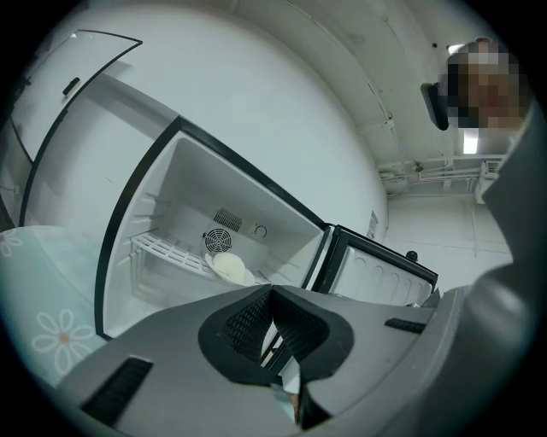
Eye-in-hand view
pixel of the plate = (249, 277)
